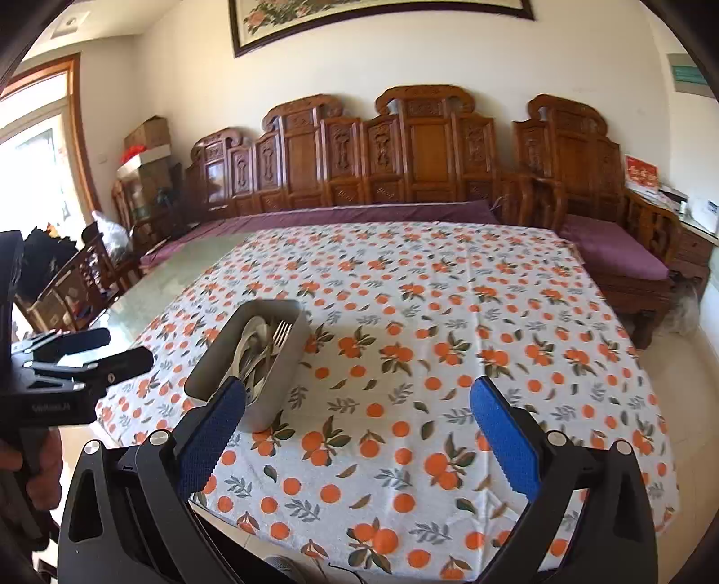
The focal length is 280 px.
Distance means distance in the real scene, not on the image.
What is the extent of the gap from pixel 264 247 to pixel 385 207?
28.68 inches

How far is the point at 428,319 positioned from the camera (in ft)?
1.416

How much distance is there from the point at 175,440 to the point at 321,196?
5.118ft

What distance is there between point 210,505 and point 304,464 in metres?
0.128

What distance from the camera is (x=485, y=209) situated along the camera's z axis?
113.0 cm

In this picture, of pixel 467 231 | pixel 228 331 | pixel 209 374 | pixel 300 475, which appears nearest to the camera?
pixel 300 475

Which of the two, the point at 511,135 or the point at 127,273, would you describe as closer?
the point at 511,135

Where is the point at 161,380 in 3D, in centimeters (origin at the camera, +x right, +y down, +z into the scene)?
(-34.2, 13.5, 38.1)

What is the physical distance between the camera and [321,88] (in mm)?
1220

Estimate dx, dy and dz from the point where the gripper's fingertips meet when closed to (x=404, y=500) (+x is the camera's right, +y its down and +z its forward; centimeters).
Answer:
(4.4, 15.4, 8.7)

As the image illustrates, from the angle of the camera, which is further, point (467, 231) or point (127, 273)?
point (127, 273)

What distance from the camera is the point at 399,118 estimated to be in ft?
3.916

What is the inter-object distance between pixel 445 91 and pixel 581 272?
3.773ft

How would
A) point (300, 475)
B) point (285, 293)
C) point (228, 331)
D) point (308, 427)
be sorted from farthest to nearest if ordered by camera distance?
point (285, 293)
point (228, 331)
point (308, 427)
point (300, 475)

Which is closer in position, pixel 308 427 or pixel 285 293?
pixel 308 427

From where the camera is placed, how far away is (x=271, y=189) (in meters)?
1.548

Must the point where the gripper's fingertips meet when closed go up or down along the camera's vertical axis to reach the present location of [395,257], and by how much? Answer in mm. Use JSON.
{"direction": "up", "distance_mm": 140}

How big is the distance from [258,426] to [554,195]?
1.009 metres

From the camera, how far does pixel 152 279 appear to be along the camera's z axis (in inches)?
30.45

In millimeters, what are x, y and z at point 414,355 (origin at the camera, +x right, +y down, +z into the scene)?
(78, 73, 375)

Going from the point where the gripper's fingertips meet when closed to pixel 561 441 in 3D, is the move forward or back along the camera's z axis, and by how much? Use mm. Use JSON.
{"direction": "back", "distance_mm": 68}

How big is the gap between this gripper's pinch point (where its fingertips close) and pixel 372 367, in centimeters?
24.5

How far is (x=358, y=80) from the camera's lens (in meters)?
1.153

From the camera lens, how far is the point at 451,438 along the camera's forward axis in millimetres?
264

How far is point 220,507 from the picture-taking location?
8.40 inches

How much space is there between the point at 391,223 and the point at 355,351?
521 mm

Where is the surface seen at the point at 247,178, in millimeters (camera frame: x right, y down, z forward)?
(-716, -811, 1566)
